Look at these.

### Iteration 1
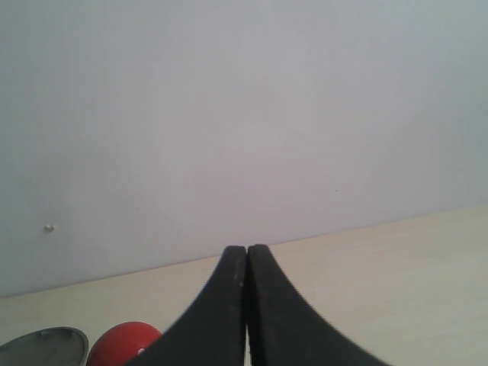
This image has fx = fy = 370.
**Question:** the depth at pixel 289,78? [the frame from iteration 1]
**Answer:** It's roughly 23.5 inches from the lens.


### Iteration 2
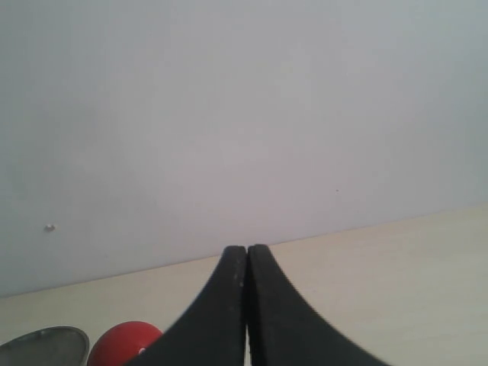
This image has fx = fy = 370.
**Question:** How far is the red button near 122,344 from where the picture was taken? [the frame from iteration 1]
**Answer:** The red button near 122,344 sits about 16.1 inches away.

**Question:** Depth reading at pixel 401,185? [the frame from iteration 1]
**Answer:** Depth: 25.7 inches.

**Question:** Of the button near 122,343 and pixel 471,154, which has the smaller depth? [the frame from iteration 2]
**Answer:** The button near 122,343 is the nearer one.

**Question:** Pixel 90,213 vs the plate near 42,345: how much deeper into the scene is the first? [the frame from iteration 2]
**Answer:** It's 5.4 inches deeper.

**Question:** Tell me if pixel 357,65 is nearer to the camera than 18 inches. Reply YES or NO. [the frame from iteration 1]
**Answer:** NO

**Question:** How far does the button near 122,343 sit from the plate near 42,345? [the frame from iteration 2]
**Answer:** It's about 8.5 inches.

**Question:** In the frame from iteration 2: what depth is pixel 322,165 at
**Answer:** Approximately 25.3 inches.

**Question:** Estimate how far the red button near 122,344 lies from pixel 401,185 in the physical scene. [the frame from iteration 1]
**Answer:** Close to 19.6 inches.

